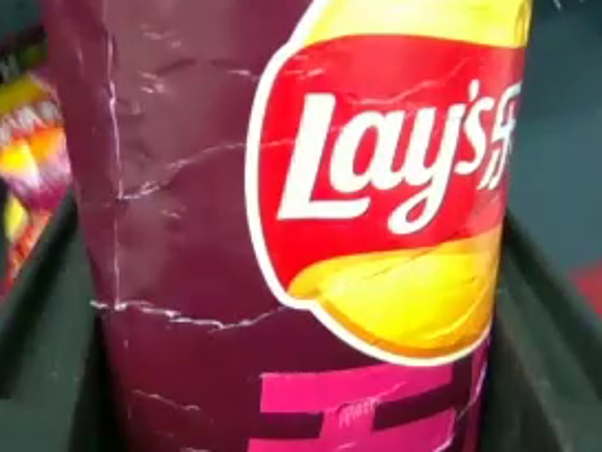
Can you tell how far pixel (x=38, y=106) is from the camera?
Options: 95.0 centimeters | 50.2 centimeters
50.2 centimeters
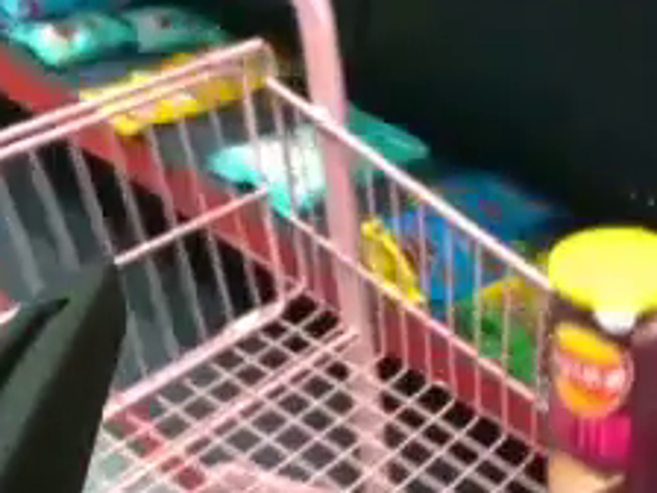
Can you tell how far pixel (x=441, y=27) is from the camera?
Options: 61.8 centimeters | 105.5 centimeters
105.5 centimeters
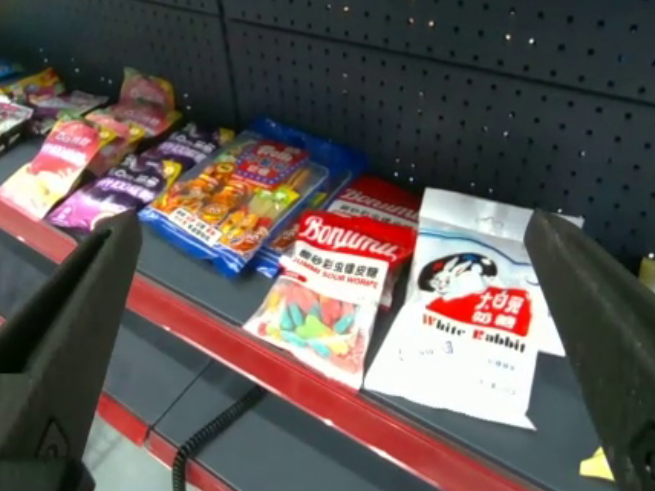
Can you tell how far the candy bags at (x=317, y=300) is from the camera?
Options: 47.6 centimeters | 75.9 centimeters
47.6 centimeters
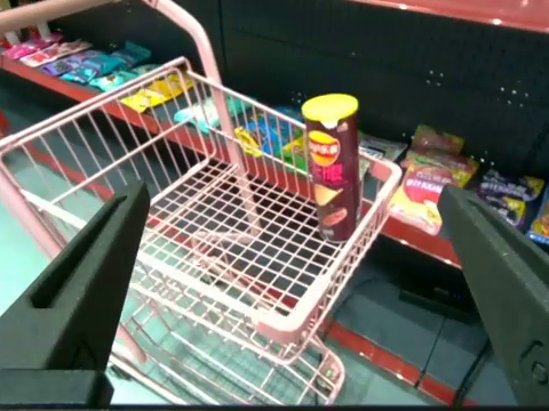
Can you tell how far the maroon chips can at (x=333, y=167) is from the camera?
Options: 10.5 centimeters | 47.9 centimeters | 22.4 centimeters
47.9 centimeters
